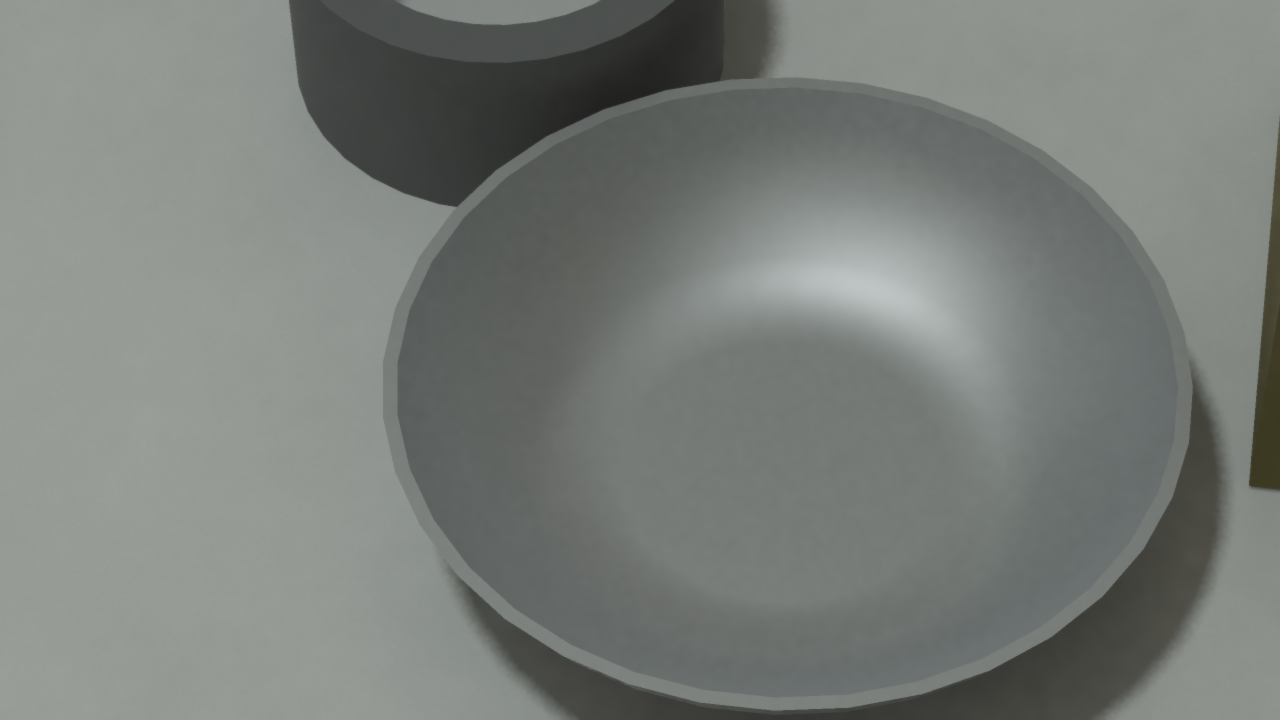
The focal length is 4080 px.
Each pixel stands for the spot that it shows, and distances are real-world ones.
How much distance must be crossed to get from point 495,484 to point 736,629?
0.058m

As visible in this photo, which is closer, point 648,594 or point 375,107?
point 648,594

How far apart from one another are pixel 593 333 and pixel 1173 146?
14.3 cm

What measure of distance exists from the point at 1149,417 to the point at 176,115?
238 millimetres

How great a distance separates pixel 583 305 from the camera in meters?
0.872

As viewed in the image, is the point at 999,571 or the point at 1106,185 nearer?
the point at 999,571

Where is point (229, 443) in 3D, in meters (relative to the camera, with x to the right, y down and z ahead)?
(-0.087, 0.018, 0.864)

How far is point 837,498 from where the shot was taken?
0.848m

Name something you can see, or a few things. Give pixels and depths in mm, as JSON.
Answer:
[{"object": "bowl", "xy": [787, 394], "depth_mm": 865}]

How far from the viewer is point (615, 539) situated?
2.763 ft

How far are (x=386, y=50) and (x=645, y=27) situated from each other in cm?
5.6

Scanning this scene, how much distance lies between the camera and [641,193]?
879 mm

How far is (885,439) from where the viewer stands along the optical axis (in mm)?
858

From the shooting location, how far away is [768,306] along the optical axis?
0.881 m

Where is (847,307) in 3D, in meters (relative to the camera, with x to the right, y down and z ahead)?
(0.045, -0.011, 0.879)

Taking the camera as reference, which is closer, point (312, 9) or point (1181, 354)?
point (1181, 354)

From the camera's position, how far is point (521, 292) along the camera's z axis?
86.5 cm

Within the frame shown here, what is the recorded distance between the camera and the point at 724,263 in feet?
2.894
